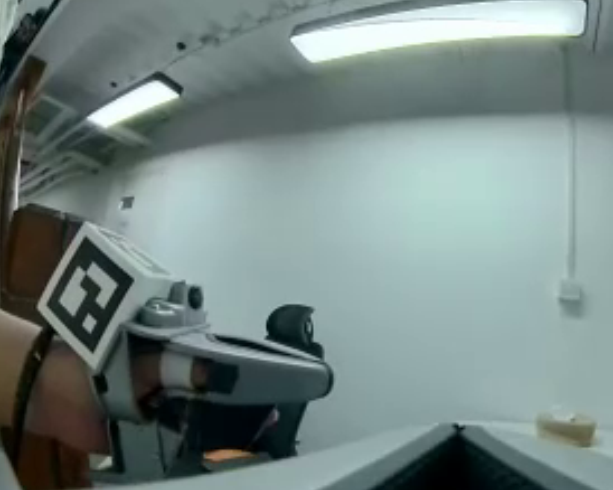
Estimate how far from the lens the point at (166, 106) is.
A: 3.18 m
B: 1.85 m
C: 1.08 m
D: 0.63 m
Answer: A
Depth reading at the point at (430, 258)?
A: 5.82 m
B: 2.93 m
C: 1.47 m
D: 11.57 m
Answer: C
Does the point at (558, 202) fall at a range of less than 0.5 m from the camera?
A: No
B: Yes
Answer: A
what's the real distance the point at (231, 426) to the point at (229, 148)
A: 1.45 m
B: 2.57 m
Answer: B
In terms of distance to the camera, which is greater: the point at (227, 7) or the point at (231, 426)?
A: the point at (227, 7)
B: the point at (231, 426)
Answer: A
How far off is the point at (229, 148) from whoever took this picture?
A: 2.61 m
B: 1.60 m
Answer: A
How far away does the point at (365, 392) sit from the point where this was shot?
A: 0.83 m
B: 1.56 m
C: 0.44 m
Answer: B
